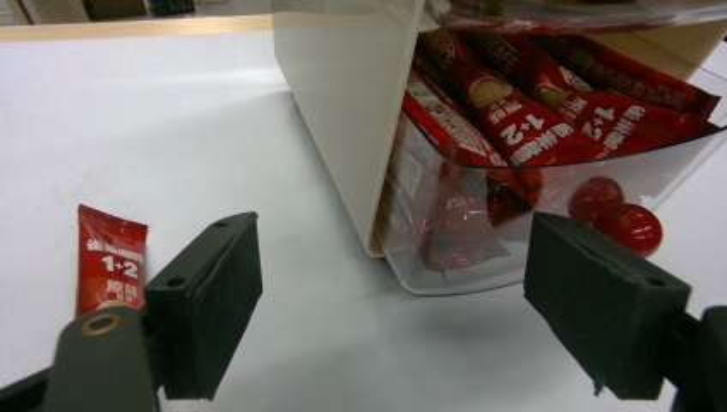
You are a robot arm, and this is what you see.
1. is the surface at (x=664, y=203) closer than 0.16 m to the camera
no
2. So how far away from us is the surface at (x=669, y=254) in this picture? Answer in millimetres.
Depth: 183 mm.
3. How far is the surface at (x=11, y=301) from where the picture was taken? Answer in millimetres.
The depth is 135 mm.
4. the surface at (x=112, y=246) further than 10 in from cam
no
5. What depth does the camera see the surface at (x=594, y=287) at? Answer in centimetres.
The surface at (x=594, y=287) sits about 7.3 cm away.
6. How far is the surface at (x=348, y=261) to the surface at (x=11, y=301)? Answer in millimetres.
Looks like 126 mm.
